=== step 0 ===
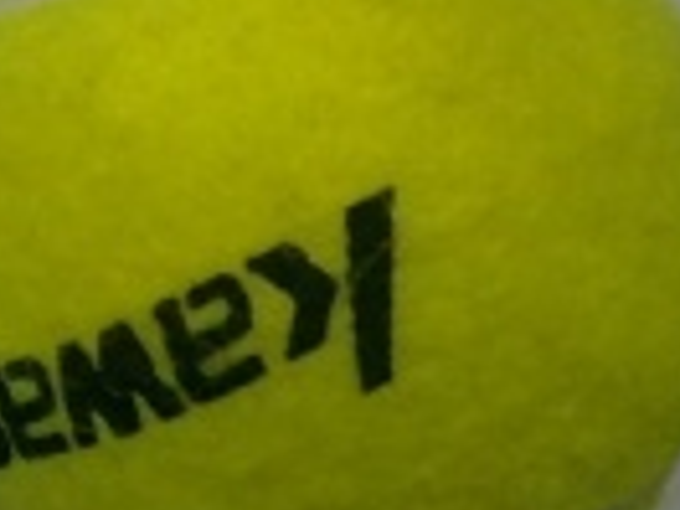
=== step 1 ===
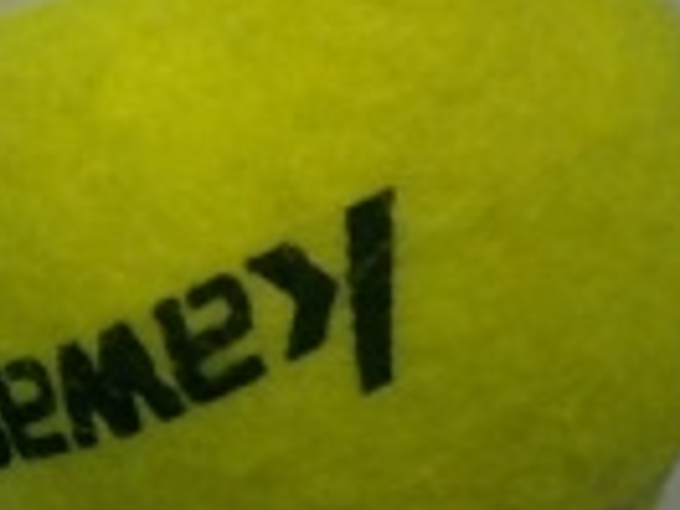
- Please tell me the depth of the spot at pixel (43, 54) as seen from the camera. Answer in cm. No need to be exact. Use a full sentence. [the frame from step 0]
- Looking through the camera, the spot at pixel (43, 54) is about 7 centimetres away.
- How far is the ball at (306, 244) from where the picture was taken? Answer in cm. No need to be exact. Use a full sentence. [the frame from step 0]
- The camera sees the ball at (306, 244) at a depth of 6 centimetres.
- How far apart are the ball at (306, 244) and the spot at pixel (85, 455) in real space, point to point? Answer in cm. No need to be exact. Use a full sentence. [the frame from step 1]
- As the crow flies, the ball at (306, 244) to the spot at pixel (85, 455) is 2 centimetres.
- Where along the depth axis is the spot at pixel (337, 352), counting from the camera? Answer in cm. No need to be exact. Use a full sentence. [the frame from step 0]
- Seen from the camera, the spot at pixel (337, 352) lies at a depth of 7 centimetres.
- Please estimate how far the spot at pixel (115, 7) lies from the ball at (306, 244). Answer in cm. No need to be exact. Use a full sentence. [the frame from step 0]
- Going straight from the spot at pixel (115, 7) to the ball at (306, 244) covers 2 centimetres.
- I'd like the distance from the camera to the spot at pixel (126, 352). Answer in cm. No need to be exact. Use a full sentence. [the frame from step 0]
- The camera's distance to the spot at pixel (126, 352) comes out to 7 centimetres.
